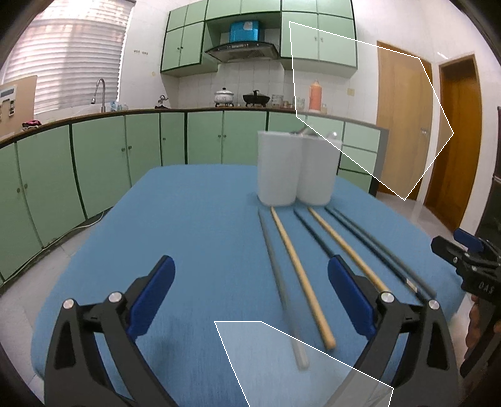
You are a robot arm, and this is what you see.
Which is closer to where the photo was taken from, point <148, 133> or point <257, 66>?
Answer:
point <148, 133>
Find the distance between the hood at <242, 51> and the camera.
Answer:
1.66 m
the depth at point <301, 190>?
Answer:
0.35 m
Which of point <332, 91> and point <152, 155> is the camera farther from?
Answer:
point <332, 91>
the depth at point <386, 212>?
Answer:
0.34 m
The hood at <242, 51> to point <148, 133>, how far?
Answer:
1.40 m
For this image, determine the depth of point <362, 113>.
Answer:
1.88 m
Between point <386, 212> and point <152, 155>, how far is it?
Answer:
1.84 m
